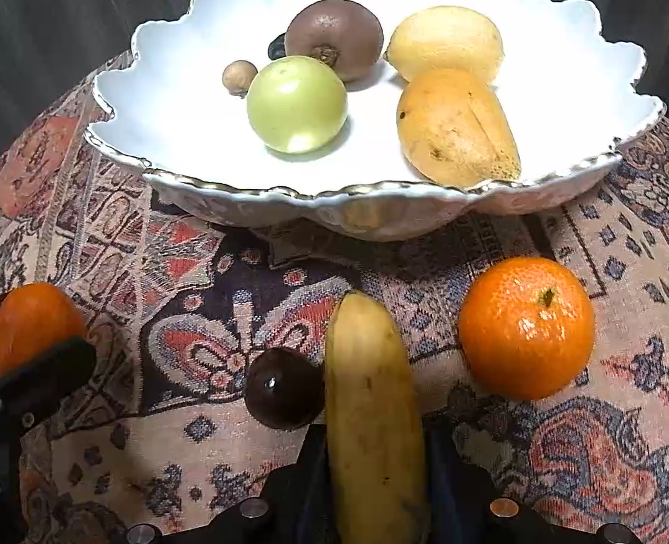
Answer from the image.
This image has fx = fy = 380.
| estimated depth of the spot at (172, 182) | 9.8 cm |
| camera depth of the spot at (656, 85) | 23.0 cm |
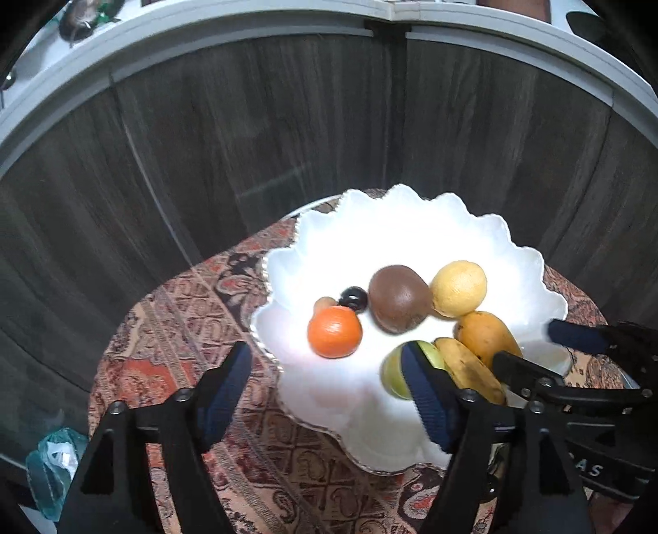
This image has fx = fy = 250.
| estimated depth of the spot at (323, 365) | 20.2 cm |
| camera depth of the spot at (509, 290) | 22.2 cm |
